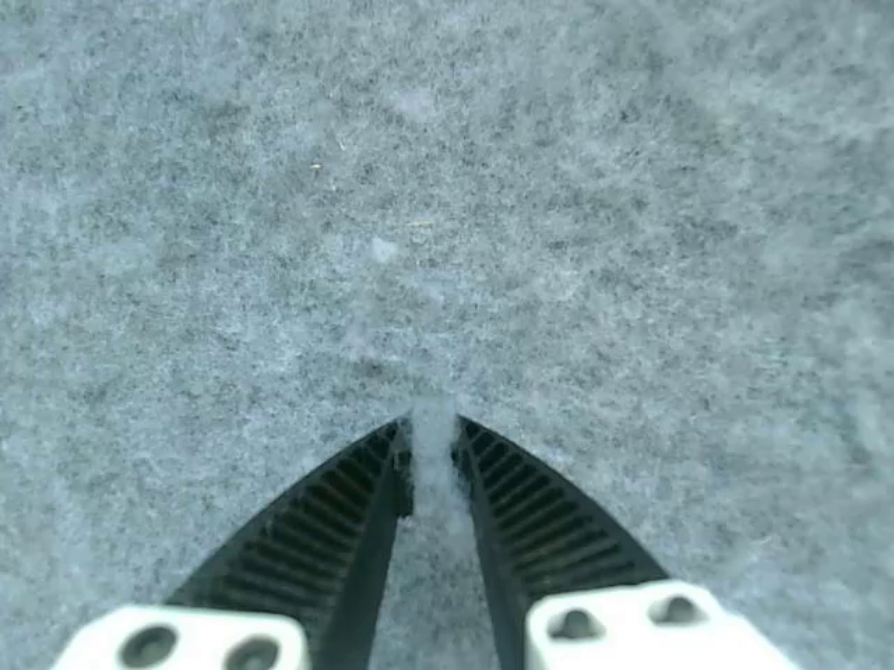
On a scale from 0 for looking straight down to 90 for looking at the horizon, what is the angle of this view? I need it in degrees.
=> Around 13°.
